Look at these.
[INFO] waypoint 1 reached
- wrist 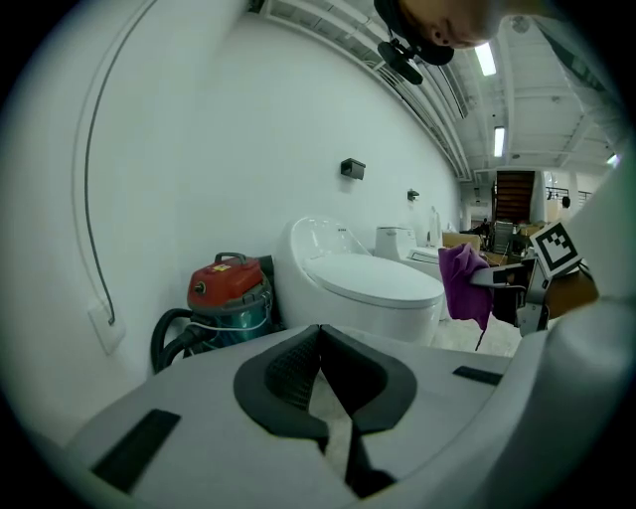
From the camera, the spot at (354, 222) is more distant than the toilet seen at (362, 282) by 85.1 centimeters.
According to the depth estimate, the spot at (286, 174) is 86.1 centimeters from the camera.
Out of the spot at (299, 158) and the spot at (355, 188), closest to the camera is the spot at (299, 158).
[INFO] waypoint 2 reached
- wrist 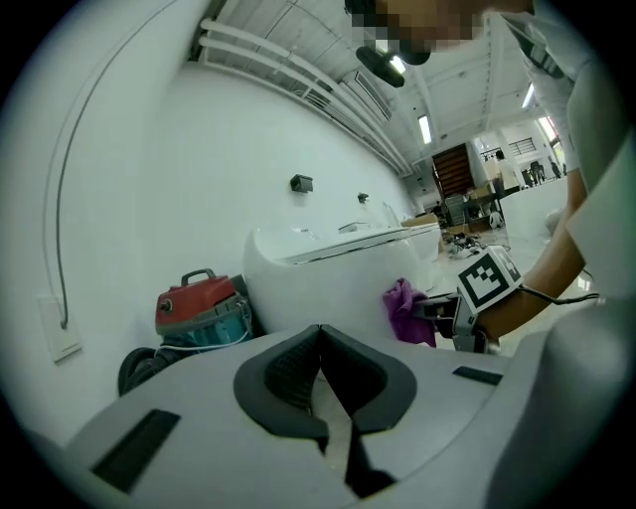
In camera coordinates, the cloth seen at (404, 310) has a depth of 25.2 centimeters.
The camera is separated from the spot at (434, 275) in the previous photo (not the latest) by 80.1 centimeters.
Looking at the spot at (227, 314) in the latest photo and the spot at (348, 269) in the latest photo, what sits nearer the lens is the spot at (348, 269) in the latest photo.
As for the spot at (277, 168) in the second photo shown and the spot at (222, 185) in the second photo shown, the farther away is the spot at (277, 168) in the second photo shown.
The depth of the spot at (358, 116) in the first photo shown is 108.8 centimeters.
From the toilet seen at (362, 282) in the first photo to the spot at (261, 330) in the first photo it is 40.2 centimeters.
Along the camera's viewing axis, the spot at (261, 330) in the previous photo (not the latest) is 49.9 centimeters out.
